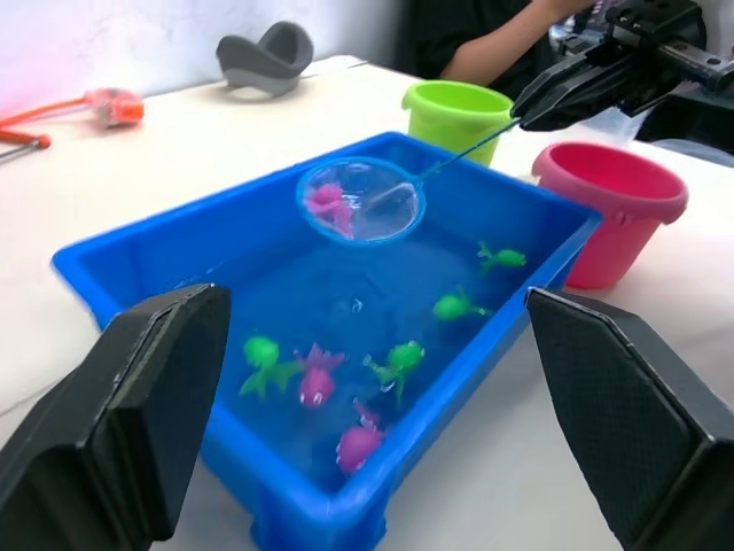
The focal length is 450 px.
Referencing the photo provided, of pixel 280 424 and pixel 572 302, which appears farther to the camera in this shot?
pixel 280 424

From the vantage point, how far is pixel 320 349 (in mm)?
255

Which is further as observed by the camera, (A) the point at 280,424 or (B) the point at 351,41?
(B) the point at 351,41

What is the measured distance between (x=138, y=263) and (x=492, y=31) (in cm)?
85.5

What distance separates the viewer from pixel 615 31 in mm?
243

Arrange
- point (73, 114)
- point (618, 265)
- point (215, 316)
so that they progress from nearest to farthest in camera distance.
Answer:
point (215, 316) → point (618, 265) → point (73, 114)

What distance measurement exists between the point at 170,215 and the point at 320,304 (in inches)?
4.01

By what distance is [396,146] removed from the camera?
38.6cm

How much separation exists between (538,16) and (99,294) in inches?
35.67

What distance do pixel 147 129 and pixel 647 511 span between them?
2.033 ft

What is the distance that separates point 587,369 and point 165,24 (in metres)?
0.716

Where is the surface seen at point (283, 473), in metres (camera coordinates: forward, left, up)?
(0.142, 0.026, -0.063)

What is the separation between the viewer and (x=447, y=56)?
2.959ft

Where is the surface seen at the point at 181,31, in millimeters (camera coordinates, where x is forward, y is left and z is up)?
(629, 260, 343)

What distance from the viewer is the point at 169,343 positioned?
0.065 m

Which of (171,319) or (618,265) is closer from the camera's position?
(171,319)

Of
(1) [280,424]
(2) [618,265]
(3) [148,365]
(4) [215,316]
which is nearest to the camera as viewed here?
(3) [148,365]

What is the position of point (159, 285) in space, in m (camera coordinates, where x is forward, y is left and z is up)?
(0.257, 0.118, -0.005)

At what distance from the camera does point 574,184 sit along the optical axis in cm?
30.9

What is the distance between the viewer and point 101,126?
54.4cm

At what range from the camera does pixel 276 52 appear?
2.325 feet

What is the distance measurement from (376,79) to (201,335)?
822mm

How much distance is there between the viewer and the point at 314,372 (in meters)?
0.242
